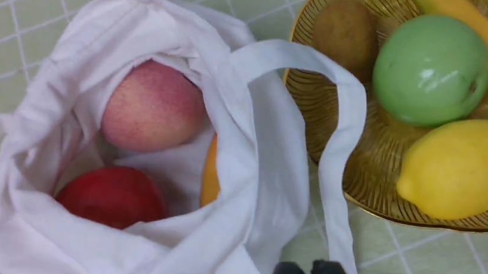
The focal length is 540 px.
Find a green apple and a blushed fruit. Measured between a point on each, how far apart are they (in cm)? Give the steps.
Green apple: at (430, 68), depth ≈ 35.5 cm
Blushed fruit: at (153, 105), depth ≈ 37.4 cm
Difference in the image plane ≈ 18.8 cm
Depth difference = 37.4 - 35.5 = 1.9 cm
Total distance = sqrt(difference in the image plane^2 + depth difference^2) = sqrt(18.8^2 + 1.9^2) = 18.9 cm
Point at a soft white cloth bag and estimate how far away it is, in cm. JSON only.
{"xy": [150, 267], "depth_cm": 28.3}
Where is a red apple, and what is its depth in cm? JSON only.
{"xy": [112, 195], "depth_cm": 34.6}
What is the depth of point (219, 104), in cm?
34.8
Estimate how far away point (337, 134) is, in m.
0.37
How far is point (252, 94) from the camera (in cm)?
32.1
